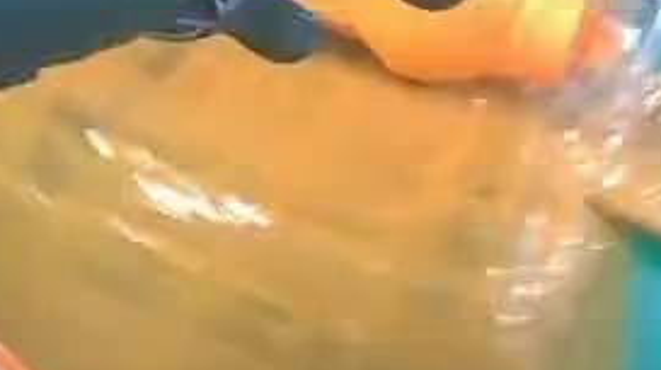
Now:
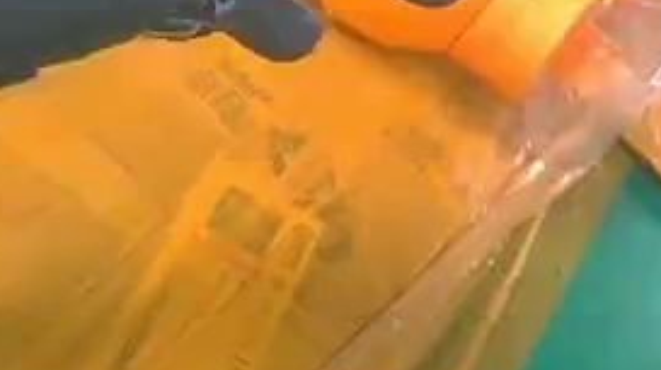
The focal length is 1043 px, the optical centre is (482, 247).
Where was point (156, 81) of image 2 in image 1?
[171, 345]
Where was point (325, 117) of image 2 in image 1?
[338, 313]
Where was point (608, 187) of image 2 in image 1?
[616, 265]
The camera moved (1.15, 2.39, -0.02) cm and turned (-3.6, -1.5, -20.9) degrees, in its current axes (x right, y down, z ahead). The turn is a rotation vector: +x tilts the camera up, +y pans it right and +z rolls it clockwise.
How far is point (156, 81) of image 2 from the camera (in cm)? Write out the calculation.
Match in image 1: (171, 345)
Lens distortion: small
Without the rotation = (171, 345) rotated by (3.6, 1.5, 20.9) degrees = (198, 169)
Shift in y = 169 - 81 = 88 px
Pixels from centre = 169 - 247 = -78 px
Depth = (focal length * move down - pixels from centre * move ahead) / shift = (1043 * 2.39 - (-78) * (-0.02)) / 88 = (2492.77 - 1.56) / 88 = 2491.21 / 88 = 28.3 cm
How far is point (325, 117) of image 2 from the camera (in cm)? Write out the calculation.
Match in image 1: (338, 313)
Lens distortion: small
Without the rotation = (338, 313) rotated by (3.6, 1.5, 20.9) degrees = (363, 198)
Shift in y = 198 - 117 = 81 px
Pixels from centre = 198 - 247 = -49 px
Depth = (focal length * move down - pixels from centre * move ahead) / shift = (1043 * 2.39 - (-49) * (-0.02)) / 81 = (2492.77 - 0.98) / 81 = 2491.79 / 81 = 30.8 cm
